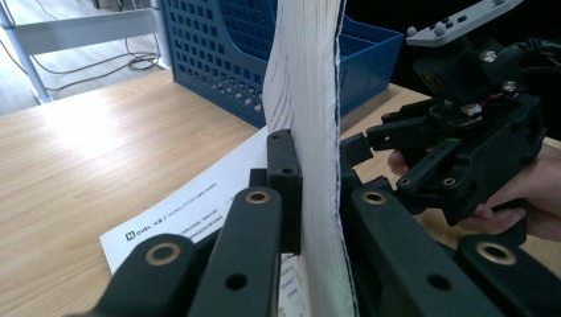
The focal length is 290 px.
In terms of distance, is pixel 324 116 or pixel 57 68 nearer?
pixel 324 116

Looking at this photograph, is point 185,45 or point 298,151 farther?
point 185,45

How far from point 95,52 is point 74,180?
2227 mm

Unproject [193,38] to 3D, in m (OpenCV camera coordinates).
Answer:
(-0.116, -0.161, 0.383)

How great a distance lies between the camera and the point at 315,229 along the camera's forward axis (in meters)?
0.077

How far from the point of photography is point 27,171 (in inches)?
11.26

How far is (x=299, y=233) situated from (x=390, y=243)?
0.032 m

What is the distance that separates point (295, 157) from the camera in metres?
0.092

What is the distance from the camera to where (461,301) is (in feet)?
0.151

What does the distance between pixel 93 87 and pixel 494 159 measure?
6.465 ft

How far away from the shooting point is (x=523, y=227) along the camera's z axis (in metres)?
0.202

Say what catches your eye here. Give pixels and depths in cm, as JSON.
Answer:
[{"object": "white sheet", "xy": [192, 215], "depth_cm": 24.8}]

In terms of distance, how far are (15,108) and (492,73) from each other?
6.483 feet

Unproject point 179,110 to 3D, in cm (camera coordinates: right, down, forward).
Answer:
(-13.9, -6.7, 39.4)

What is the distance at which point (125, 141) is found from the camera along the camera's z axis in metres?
0.331

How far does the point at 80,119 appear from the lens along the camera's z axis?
1.192 feet

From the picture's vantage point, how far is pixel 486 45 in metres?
0.160

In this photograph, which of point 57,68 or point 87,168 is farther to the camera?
point 57,68
